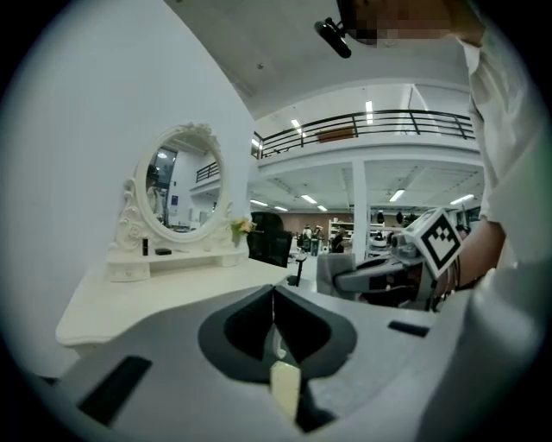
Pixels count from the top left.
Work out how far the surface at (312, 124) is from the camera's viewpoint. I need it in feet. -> 9.2
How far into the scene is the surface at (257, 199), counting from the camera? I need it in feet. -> 15.8
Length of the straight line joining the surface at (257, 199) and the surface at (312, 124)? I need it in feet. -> 10.1
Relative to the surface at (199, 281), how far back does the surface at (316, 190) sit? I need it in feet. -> 12.9
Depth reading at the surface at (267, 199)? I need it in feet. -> 16.3
